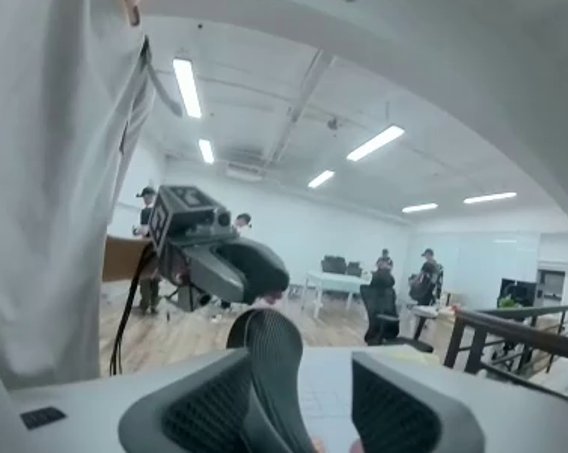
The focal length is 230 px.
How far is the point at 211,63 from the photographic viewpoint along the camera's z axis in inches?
101.89

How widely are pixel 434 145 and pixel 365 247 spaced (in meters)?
2.939

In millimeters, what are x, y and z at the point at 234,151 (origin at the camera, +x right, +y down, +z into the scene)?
(-1203, -1817, 5363)

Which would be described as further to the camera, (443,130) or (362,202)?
(362,202)

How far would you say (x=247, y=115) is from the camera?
3769 millimetres

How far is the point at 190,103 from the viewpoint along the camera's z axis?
2.647 m

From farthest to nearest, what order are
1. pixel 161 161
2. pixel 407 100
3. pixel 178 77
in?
pixel 161 161, pixel 407 100, pixel 178 77

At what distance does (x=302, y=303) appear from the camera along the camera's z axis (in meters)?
4.467

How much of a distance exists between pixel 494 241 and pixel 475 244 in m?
0.481

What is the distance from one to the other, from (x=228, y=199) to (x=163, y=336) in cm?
373.7

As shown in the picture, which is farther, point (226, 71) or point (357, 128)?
point (357, 128)

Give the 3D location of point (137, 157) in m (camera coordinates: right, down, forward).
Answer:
(-2.896, -1.394, 4.085)

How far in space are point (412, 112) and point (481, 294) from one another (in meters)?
3.977

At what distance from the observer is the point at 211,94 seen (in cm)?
325.1

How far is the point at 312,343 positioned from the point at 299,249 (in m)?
2.964

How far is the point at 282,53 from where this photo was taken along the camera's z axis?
2.309 meters

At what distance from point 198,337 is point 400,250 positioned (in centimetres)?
527.6

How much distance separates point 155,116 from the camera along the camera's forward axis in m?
3.959

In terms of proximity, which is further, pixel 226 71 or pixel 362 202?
pixel 362 202

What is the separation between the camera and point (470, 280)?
4.053 metres

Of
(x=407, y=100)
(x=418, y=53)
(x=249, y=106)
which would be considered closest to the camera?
(x=418, y=53)

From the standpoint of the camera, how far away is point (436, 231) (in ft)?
17.224

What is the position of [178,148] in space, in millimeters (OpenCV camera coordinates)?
(-2578, -1924, 5247)
